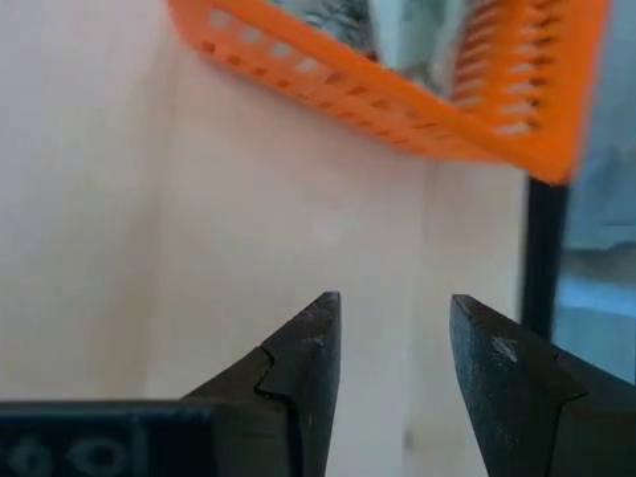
Of the surface at (488,280) and the surface at (159,323), is the latter farther from the camera? Return a boolean.

false

Of the surface at (21,114) and the surface at (325,351), is the latter farther from the camera? Return a boolean.

false

I'd like the distance from the camera to the surface at (151,225).

12.6 centimetres

Tell me the distance from the camera to the surface at (190,72).

12.9 centimetres

How much distance separates the camera from the surface at (400,52)?

13.4 centimetres

How far would I have to move to get from the surface at (151,225) to the surface at (159,323) in a straight line?

2.8 centimetres

